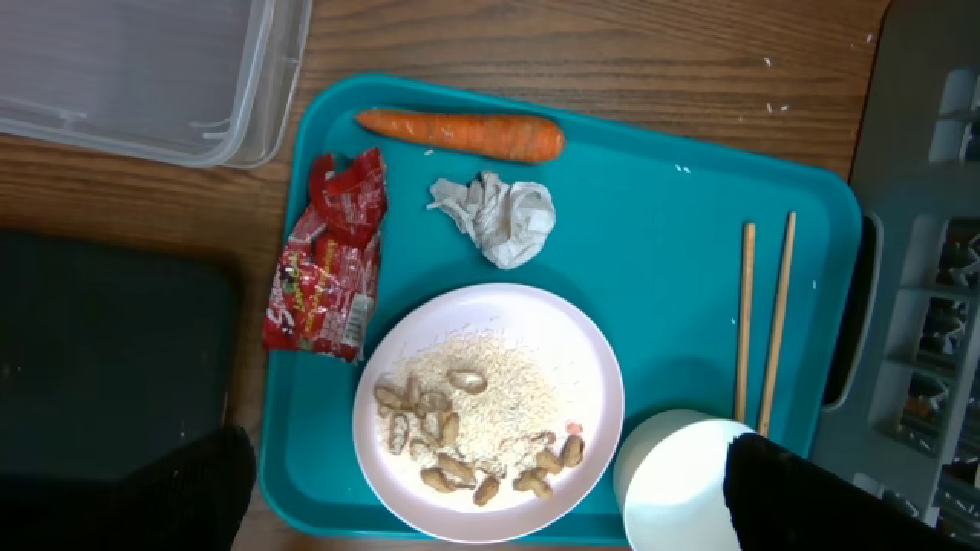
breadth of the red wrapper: 5.5 centimetres
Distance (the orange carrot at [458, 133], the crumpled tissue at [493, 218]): 5.6 centimetres
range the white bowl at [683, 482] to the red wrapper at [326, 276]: 31.4 centimetres
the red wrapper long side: 11.2 centimetres
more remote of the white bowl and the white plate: the white bowl
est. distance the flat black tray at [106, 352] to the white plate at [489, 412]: 24.0 centimetres
